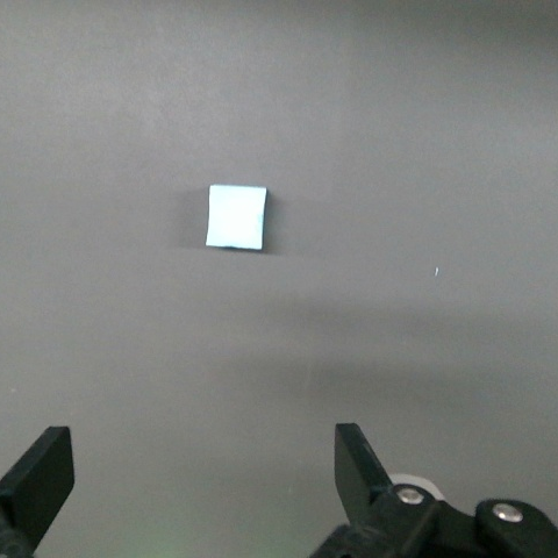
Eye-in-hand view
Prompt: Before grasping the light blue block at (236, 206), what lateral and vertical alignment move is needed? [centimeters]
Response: right: 1.3 centimetres; up: 11.9 centimetres

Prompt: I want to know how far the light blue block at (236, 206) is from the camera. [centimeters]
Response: 50.8 centimetres

